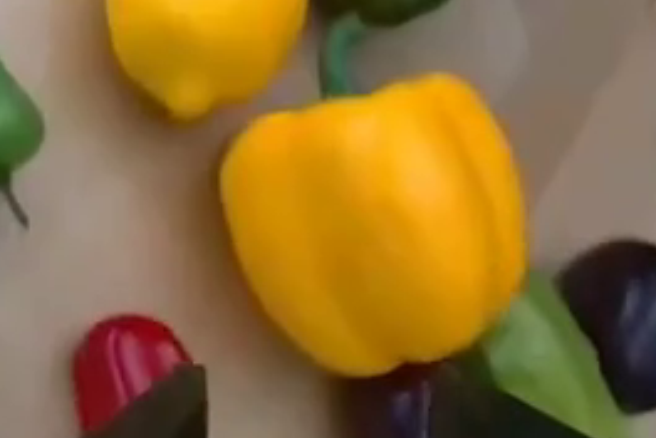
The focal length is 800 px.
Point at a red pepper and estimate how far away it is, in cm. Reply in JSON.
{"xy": [132, 352], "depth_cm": 20.3}
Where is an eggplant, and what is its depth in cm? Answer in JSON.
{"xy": [627, 288], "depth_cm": 30.1}
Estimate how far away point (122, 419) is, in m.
0.09
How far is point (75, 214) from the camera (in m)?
0.21
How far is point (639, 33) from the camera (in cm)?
42.3
